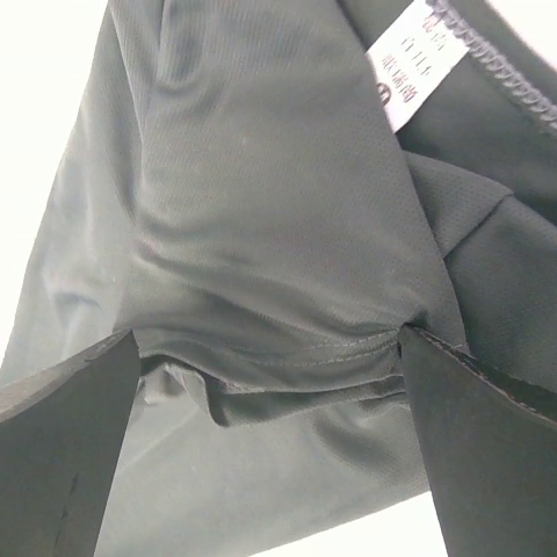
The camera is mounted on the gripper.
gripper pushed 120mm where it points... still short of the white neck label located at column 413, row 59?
nope
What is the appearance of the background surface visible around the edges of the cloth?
Plain, bright white
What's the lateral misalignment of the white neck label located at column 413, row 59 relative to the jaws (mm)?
right: 41mm
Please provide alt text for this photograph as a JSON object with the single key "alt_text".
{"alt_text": "Close view of a dark grey garment with a white printed label, seen between two gripper fingers."}
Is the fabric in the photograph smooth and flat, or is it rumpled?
Rumpled, with folds and creases
